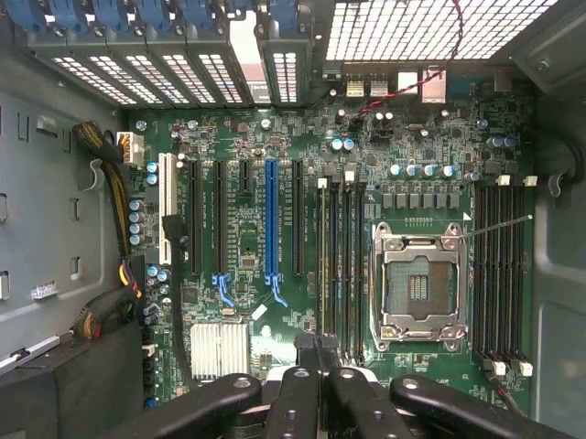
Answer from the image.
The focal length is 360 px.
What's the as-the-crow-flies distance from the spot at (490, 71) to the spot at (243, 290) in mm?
Measured point to point, the spot at (490, 71) and the spot at (243, 290) are 248mm apart.

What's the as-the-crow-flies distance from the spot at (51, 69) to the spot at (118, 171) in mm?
Measured point to point, the spot at (51, 69) and the spot at (118, 171) are 80mm apart.

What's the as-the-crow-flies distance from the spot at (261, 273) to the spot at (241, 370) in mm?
Measured point to point, the spot at (261, 273) and the spot at (241, 370) are 78mm apart.

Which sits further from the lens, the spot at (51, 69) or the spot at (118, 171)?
In this photo, of the spot at (118, 171) and the spot at (51, 69), the more distant one is the spot at (118, 171).

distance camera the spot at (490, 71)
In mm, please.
Measured from the camera, the spot at (490, 71) is 260mm away.

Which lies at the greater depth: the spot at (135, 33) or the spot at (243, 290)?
Between the spot at (135, 33) and the spot at (243, 290), the greater distance from the camera belongs to the spot at (243, 290).

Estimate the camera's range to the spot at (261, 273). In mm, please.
The camera is separated from the spot at (261, 273) by 291mm.

